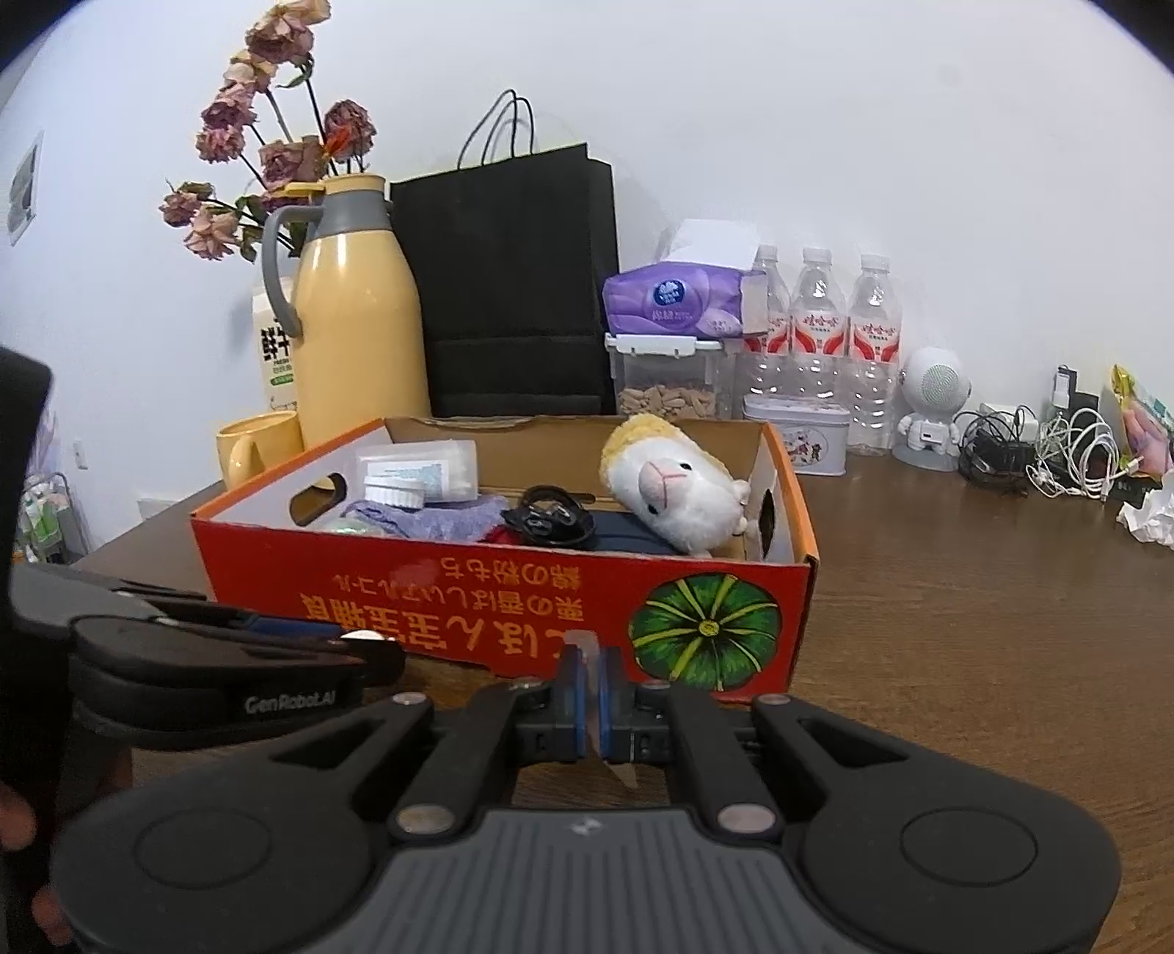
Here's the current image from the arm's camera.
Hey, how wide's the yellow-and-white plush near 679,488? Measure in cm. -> I'd put it at 5.0 centimetres.
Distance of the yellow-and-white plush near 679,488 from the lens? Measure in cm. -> Somewhere near 26.7 centimetres.
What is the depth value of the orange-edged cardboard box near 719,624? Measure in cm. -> Somewhere near 20.3 centimetres.
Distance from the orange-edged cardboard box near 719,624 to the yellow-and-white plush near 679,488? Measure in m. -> Looks like 0.085 metres.
